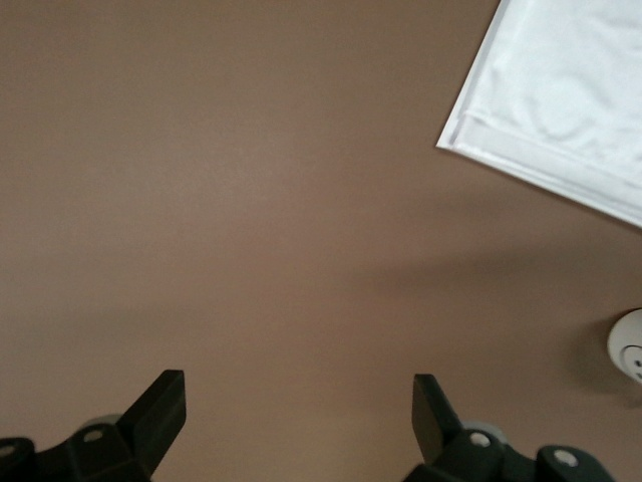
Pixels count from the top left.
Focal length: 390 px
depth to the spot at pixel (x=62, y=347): 20.9 in
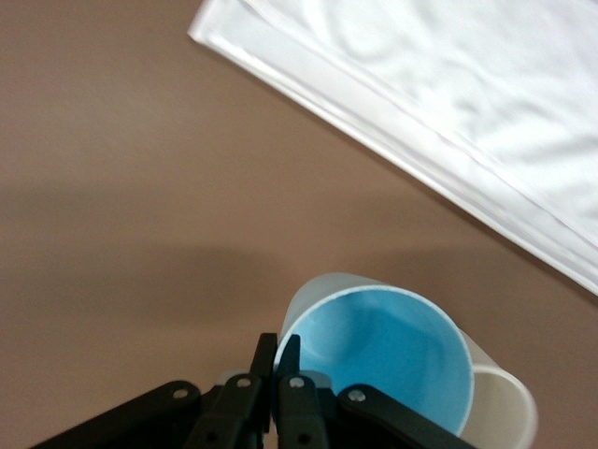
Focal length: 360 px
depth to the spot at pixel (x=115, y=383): 13.4 in
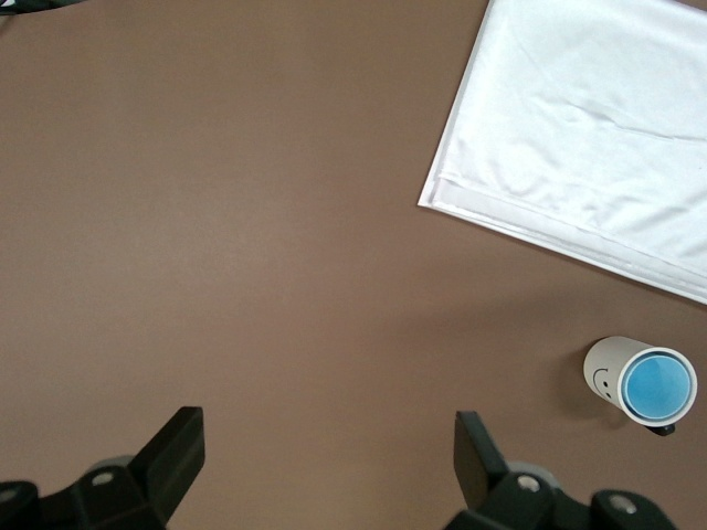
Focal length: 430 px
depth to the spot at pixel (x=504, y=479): 4.4 in
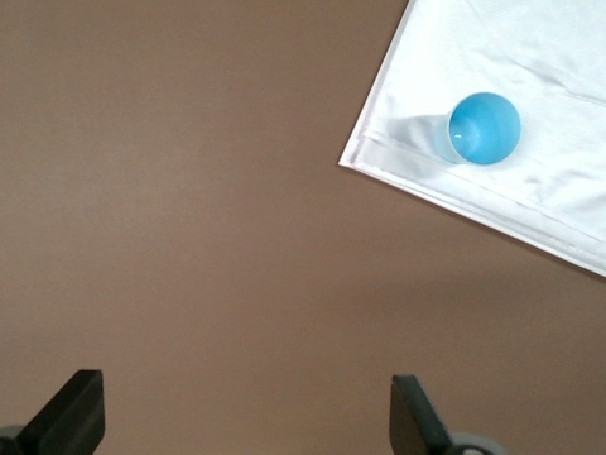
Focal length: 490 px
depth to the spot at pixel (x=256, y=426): 23.6 in
